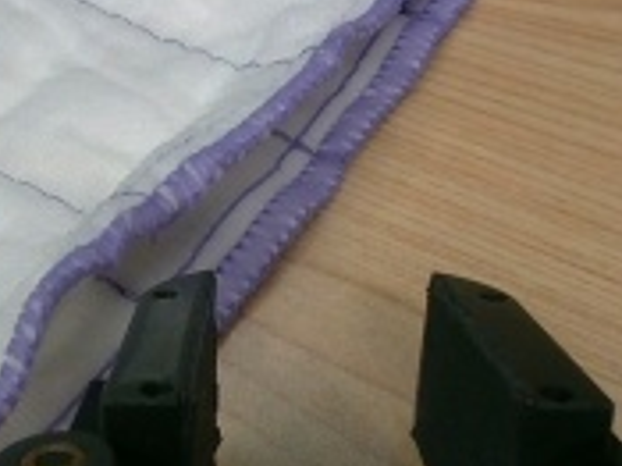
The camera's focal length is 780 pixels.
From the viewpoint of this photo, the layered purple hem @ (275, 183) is 0.143 m away.
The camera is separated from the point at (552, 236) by 0.140 m.
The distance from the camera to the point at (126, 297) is 0.115 m.
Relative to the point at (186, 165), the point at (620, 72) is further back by 0.042 m.
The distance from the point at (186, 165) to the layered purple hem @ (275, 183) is 0.024 m.
